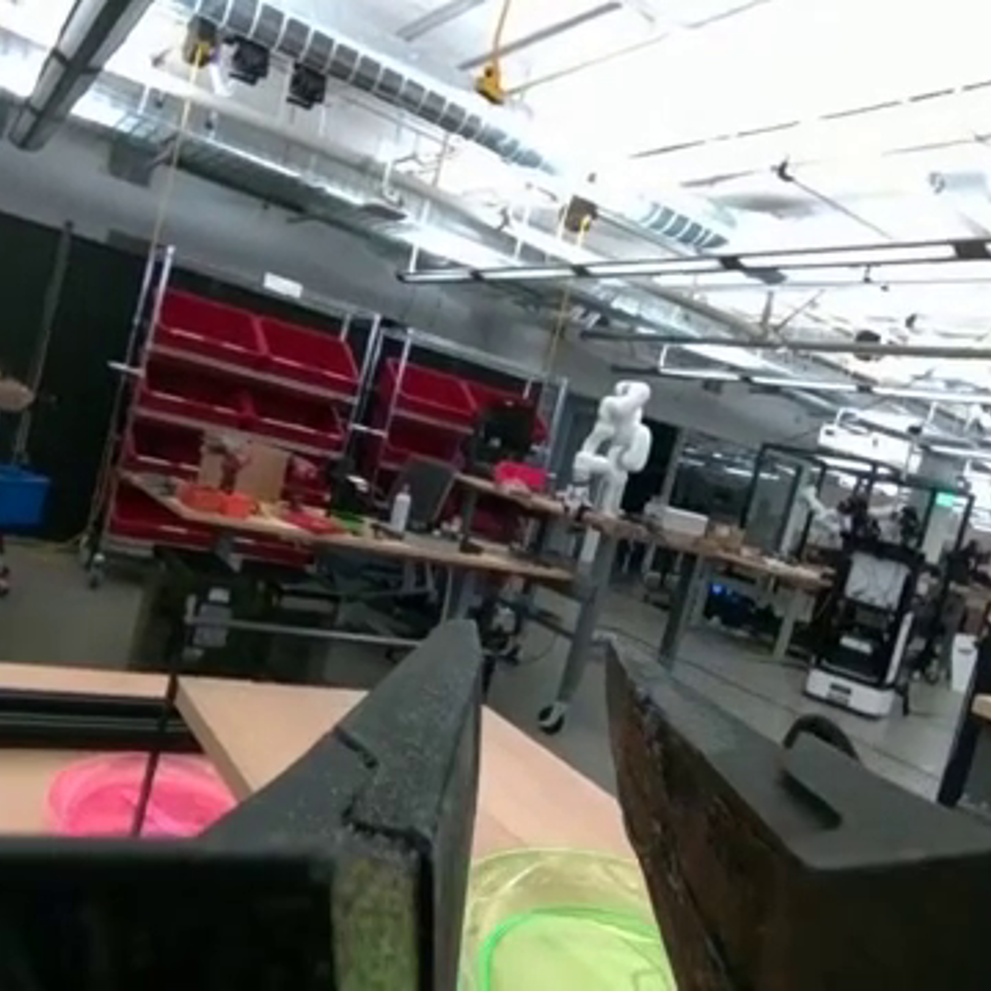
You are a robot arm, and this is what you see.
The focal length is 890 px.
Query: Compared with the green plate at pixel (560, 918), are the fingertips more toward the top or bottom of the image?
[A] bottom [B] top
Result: [B] top
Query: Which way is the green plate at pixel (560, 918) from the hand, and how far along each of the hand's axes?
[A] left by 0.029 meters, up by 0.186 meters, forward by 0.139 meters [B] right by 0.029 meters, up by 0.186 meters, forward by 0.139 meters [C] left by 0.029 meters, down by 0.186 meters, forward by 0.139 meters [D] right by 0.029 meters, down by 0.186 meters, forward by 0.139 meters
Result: [D] right by 0.029 meters, down by 0.186 meters, forward by 0.139 meters
